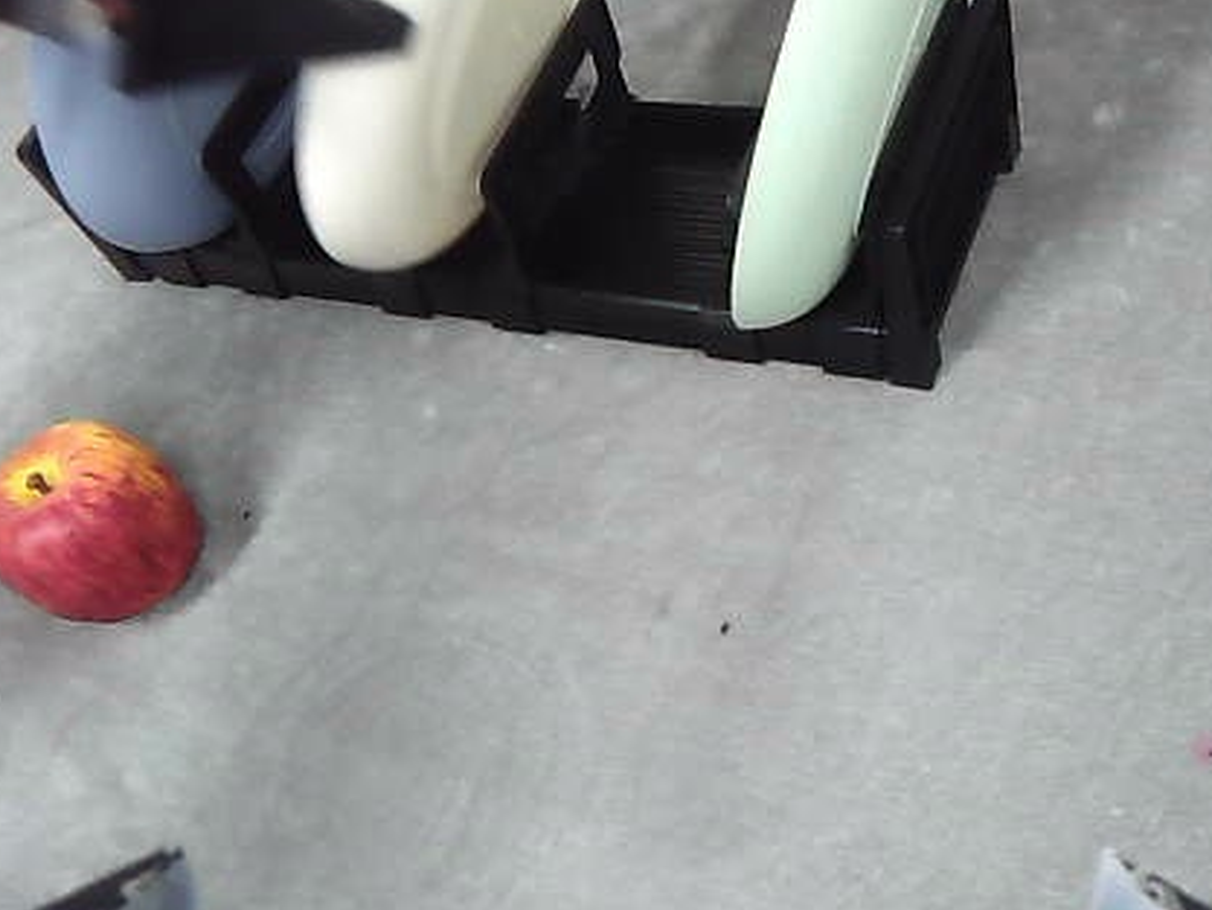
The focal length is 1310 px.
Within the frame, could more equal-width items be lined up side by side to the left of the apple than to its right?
No
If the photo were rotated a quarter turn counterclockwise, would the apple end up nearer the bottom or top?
Bottom
